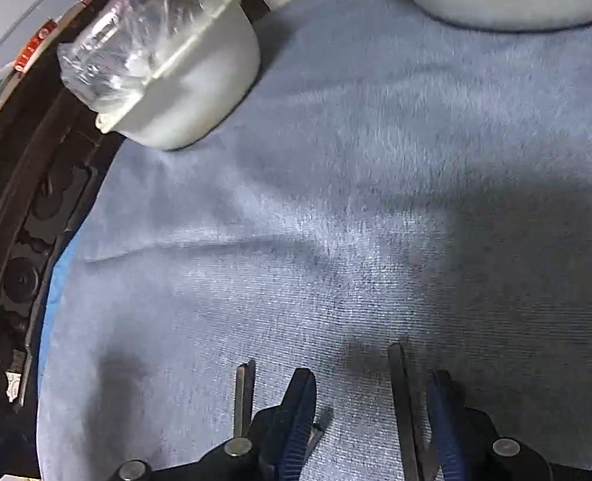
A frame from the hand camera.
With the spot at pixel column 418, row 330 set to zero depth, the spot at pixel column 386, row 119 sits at 6.4cm.
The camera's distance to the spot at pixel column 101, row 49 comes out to 23.1cm.
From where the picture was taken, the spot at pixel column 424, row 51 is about 21.1cm away.
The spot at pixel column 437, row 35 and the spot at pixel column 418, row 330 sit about 20.6cm from each other.
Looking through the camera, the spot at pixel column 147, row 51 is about 23.5cm away.
